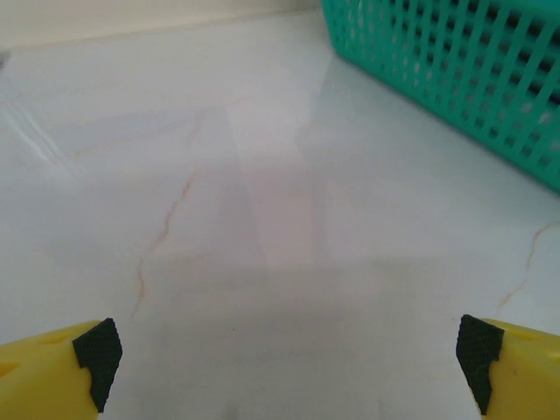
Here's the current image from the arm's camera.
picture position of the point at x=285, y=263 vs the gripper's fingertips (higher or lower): higher
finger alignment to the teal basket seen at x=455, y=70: 11 centimeters to the right, 6 centimeters up
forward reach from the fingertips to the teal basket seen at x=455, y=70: 16 centimeters
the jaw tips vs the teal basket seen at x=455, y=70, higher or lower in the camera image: lower
